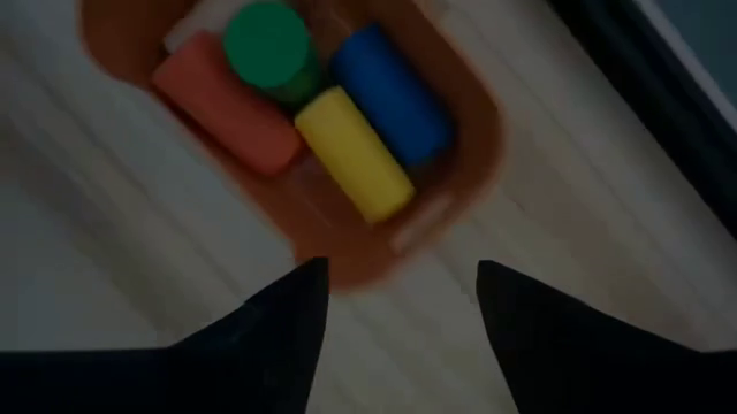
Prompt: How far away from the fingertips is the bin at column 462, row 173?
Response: 69 millimetres

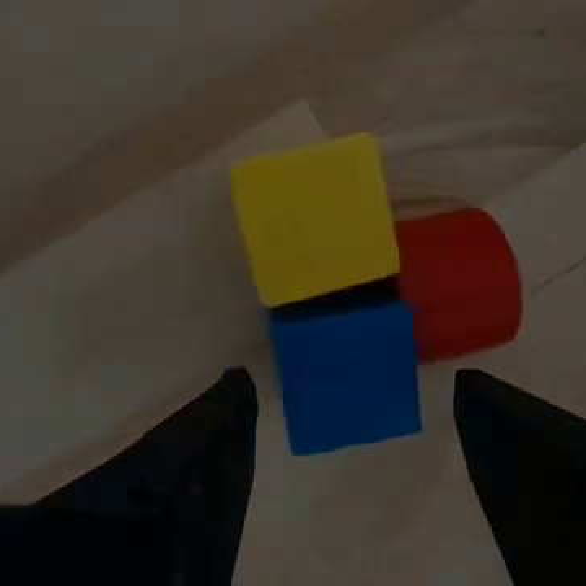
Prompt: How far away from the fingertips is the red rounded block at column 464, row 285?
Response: 36 millimetres

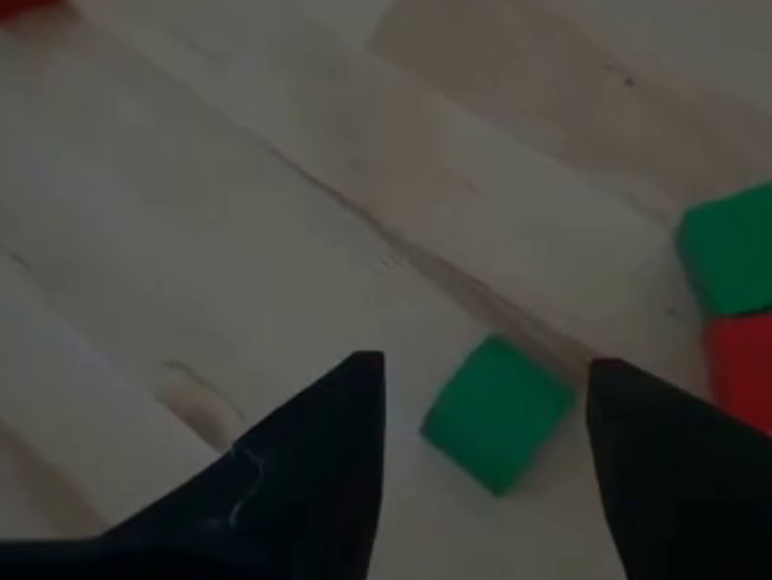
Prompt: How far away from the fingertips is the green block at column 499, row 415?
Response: 110 millimetres

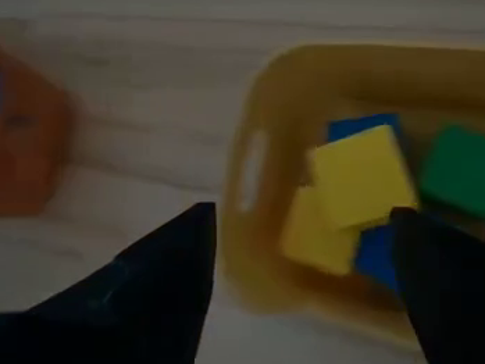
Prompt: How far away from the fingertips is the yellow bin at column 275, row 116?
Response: 90 millimetres

